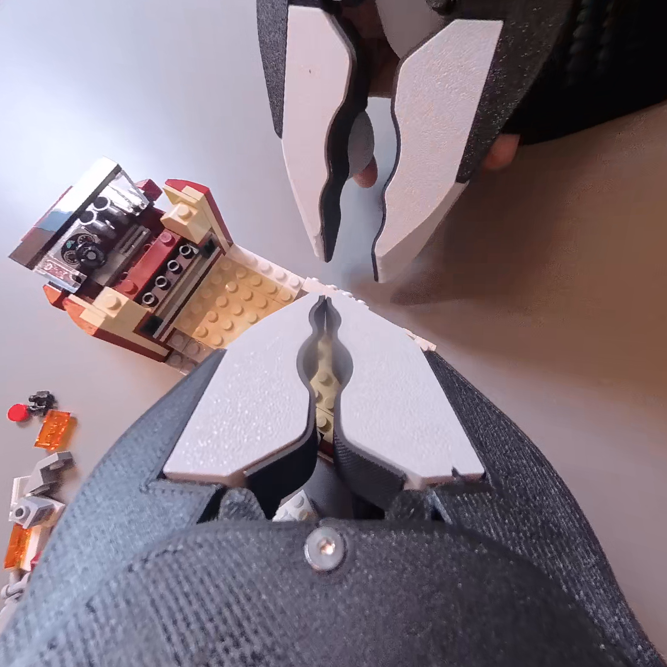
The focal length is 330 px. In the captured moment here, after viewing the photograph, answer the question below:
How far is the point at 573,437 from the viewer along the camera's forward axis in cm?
16.0

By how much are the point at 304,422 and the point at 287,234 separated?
0.133 metres

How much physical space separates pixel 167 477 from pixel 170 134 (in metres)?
0.213

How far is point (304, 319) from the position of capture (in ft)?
0.357

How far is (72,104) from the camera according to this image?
0.659 feet

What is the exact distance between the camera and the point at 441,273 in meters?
0.180

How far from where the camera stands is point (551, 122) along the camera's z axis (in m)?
0.195

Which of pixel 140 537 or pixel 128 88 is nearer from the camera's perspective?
pixel 140 537

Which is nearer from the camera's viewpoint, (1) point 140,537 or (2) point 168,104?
(1) point 140,537

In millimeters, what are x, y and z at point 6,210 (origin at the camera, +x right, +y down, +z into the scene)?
(-184, -69, 180)

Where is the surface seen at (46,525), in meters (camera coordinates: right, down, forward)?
(-0.119, 0.079, 0.138)

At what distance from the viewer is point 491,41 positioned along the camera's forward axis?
3.52 inches

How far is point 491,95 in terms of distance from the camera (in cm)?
9.6

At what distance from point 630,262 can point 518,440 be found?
0.581 ft

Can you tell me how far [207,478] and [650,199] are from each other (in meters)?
0.269

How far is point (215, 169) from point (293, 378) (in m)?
0.164

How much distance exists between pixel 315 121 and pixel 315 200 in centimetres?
2.9

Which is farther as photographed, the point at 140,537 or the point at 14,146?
the point at 14,146

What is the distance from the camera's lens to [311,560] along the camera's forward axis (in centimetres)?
5.1

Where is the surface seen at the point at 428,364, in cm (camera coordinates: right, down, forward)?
(2.6, 0.8, 9.2)

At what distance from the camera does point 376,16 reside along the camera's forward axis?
0.123 m
